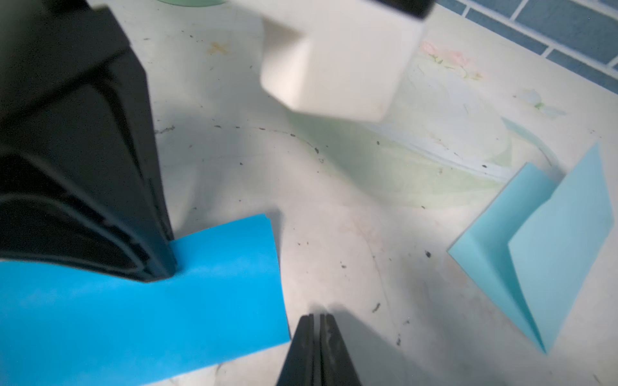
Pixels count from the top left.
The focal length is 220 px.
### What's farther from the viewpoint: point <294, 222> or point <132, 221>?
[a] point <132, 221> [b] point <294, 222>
b

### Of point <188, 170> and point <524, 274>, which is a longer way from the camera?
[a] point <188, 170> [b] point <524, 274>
a

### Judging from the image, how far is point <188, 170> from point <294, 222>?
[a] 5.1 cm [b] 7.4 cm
b

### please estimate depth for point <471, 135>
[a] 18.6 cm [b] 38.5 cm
a

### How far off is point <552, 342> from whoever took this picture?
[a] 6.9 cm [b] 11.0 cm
b

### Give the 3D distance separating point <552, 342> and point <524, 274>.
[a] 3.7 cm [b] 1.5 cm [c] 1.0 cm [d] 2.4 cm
a

